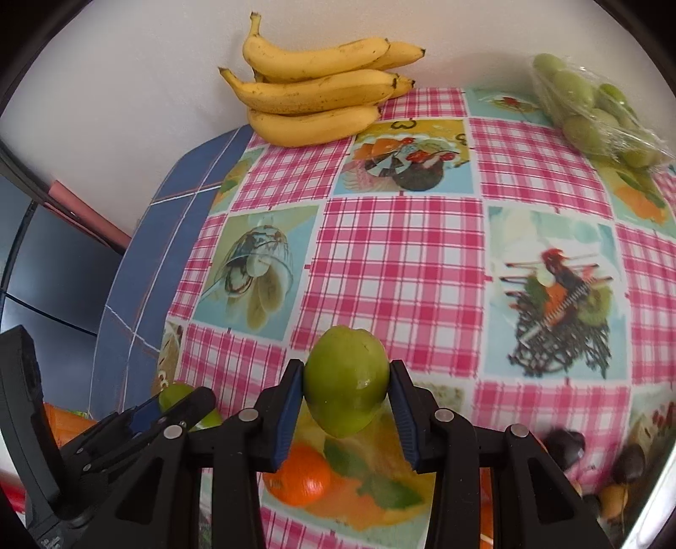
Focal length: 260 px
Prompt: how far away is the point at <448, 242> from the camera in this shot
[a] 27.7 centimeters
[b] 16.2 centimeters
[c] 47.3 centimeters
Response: b

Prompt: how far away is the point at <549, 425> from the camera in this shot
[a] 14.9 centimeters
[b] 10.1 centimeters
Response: b

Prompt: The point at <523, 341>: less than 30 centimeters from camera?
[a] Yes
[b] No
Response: a

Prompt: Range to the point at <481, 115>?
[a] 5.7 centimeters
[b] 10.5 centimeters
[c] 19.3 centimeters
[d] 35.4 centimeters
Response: c

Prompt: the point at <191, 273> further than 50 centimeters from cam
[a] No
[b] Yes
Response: a

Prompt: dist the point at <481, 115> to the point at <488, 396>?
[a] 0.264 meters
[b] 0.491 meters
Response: a

